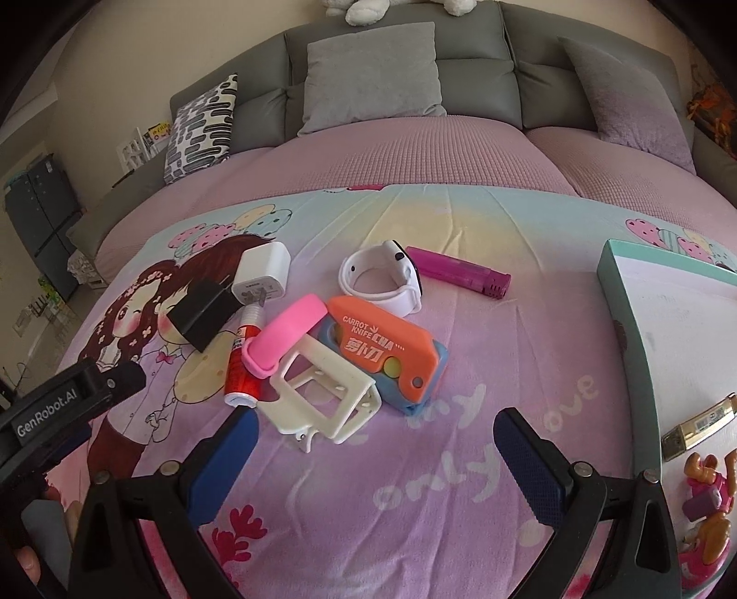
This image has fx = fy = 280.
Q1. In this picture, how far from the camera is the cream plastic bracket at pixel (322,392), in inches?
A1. About 6.1 inches

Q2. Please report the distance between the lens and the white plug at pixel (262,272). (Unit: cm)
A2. About 19.7 centimetres

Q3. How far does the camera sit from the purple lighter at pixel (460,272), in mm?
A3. About 182 millimetres

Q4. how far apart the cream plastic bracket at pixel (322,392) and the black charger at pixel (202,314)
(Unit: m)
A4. About 0.115 metres

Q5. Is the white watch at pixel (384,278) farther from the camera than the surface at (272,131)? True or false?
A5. False

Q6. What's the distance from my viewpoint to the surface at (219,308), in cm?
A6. About 19.9 centimetres

